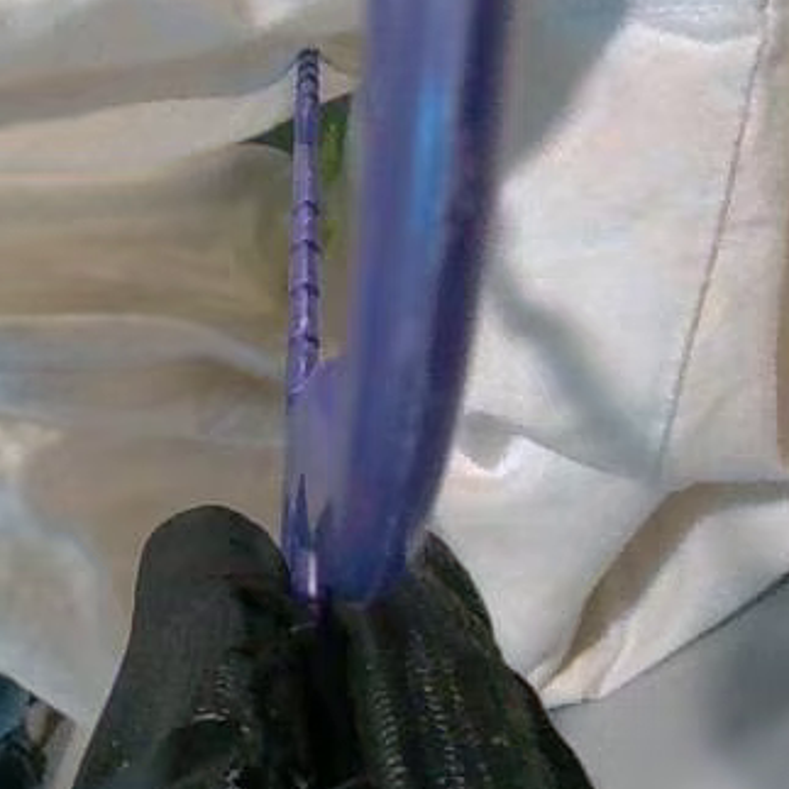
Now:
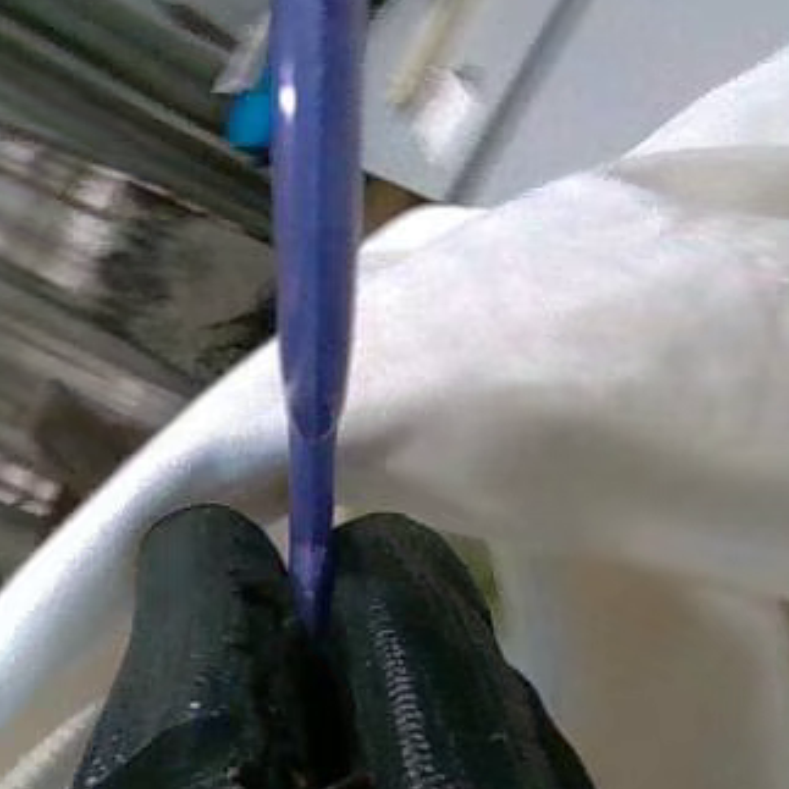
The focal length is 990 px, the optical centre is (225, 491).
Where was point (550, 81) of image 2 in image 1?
out of view
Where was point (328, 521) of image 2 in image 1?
on the gripper
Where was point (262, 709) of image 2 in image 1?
on the gripper
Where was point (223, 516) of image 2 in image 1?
on the gripper
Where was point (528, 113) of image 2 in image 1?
out of view
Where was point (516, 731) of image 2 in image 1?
on the gripper
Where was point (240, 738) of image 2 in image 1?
on the gripper
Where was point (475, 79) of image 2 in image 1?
out of view
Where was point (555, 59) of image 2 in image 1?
out of view
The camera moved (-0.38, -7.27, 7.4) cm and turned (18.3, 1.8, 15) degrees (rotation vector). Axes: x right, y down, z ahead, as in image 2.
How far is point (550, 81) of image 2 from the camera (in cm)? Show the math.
Match in image 1: out of view, so can't triangulate
Depth ~ 59.5 cm
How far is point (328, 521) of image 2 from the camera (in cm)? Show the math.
Match in image 1: it moves with the camera, so can't triangulate
Depth ~ 8.9 cm
